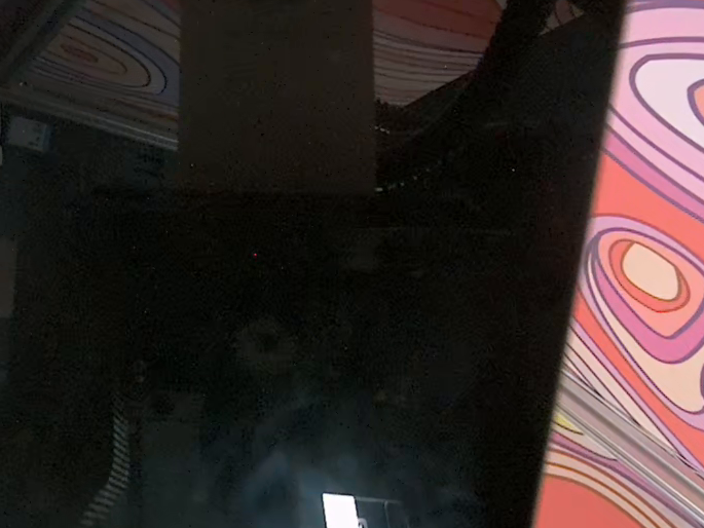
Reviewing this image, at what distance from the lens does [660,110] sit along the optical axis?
52.0cm

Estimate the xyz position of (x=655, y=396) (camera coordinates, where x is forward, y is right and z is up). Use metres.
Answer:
(0.792, 0.300, -0.125)

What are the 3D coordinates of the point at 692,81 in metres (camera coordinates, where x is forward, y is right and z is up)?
(0.489, 0.211, 0.112)

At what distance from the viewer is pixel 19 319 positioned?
7.8cm

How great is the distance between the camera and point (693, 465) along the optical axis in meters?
0.84

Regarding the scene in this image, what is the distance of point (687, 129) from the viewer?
0.52m

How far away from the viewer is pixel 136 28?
0.07m

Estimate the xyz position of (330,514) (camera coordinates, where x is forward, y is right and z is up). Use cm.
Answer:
(9.4, -0.4, -3.1)

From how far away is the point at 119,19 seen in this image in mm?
68

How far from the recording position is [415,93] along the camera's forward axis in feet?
0.24

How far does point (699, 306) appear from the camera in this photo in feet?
2.12

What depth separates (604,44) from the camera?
0.246 ft
